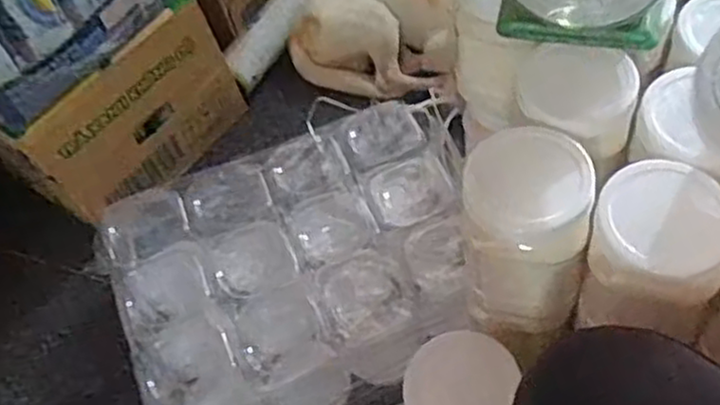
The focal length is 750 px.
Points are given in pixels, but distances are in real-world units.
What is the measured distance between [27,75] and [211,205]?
0.236 m

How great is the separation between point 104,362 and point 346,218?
36.8 cm

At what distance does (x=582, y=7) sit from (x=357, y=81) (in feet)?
1.973

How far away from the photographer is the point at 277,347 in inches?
35.11

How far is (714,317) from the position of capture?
523mm

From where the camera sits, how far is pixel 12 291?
1143mm

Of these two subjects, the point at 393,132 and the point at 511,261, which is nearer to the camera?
the point at 511,261

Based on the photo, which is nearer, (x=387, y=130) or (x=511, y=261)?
(x=511, y=261)

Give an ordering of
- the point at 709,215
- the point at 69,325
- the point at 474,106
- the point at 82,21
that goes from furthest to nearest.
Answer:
the point at 69,325
the point at 82,21
the point at 474,106
the point at 709,215

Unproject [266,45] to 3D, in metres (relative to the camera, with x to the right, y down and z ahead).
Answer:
(-0.138, -0.238, 1.166)

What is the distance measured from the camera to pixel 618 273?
0.492m

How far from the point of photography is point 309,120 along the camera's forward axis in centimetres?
110.0

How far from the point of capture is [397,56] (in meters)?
1.134

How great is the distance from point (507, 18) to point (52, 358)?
0.726m

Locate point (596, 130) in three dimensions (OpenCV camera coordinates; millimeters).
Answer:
(180, -55, 555)

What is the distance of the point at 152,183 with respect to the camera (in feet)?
3.502

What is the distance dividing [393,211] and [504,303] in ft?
0.867

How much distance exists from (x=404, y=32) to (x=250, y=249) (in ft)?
1.427

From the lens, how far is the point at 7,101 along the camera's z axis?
2.812 feet

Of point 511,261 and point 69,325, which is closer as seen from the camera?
point 511,261

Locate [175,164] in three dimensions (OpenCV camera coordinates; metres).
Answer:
(-0.253, -0.053, 1.095)

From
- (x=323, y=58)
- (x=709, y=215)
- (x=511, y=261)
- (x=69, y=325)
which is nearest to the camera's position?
(x=709, y=215)

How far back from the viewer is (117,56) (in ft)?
3.125
